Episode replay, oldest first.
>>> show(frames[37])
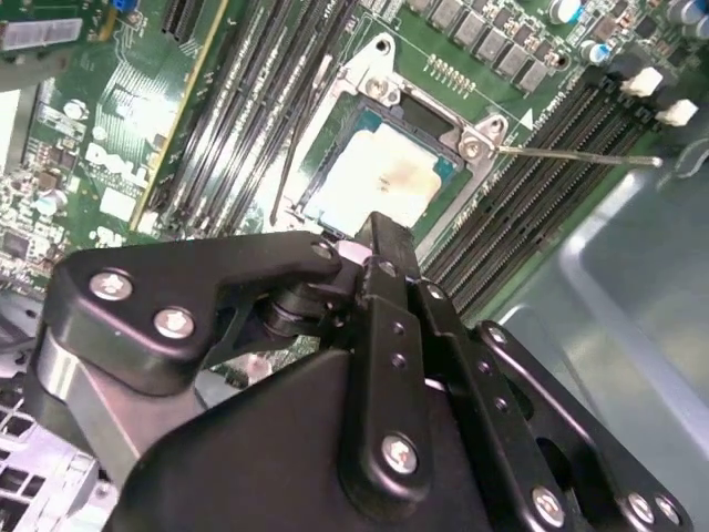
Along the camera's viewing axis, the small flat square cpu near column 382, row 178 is 18 centimetres out.
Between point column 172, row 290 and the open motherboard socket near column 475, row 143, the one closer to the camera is point column 172, row 290.
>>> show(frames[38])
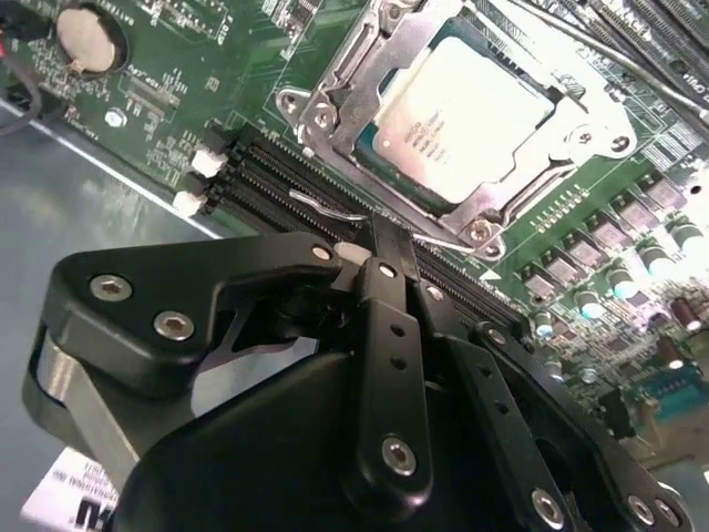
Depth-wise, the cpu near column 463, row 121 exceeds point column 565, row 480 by 5 centimetres.
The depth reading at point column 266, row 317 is 11 centimetres.
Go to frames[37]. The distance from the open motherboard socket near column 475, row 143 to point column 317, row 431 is 14 centimetres.
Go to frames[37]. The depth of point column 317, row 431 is 7 centimetres.
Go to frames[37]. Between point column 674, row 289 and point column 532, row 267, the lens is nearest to point column 674, row 289.
